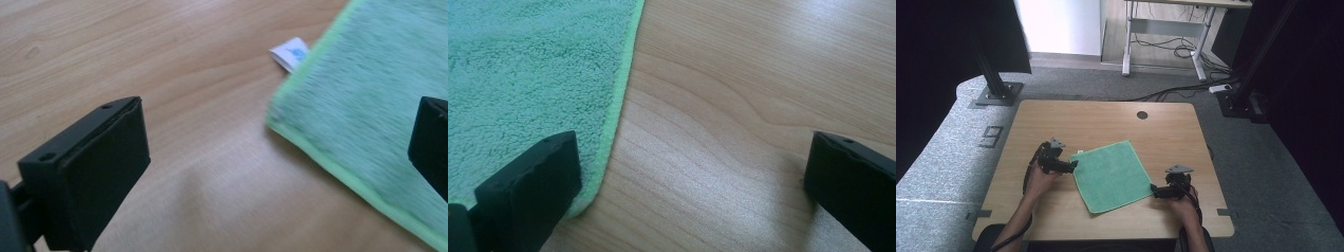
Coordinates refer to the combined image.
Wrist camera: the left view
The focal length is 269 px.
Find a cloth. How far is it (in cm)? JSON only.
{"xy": [420, 54], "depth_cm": 15.7}
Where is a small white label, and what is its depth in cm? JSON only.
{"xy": [290, 53], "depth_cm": 15.7}
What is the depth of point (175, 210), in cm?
12.0
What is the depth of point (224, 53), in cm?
15.7
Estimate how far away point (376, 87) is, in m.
0.148
